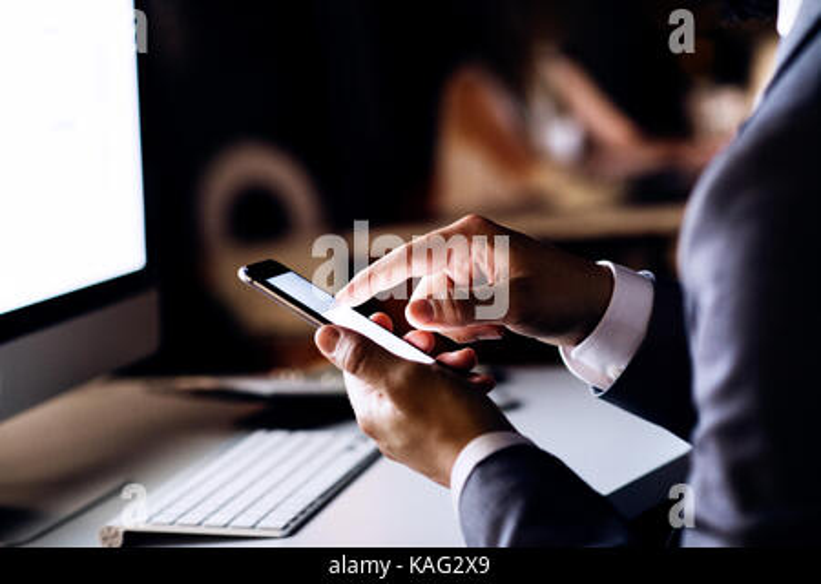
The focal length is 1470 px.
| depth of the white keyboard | 96.7 cm |
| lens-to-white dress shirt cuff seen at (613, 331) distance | 101.1 cm |
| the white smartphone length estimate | 13.9 cm |
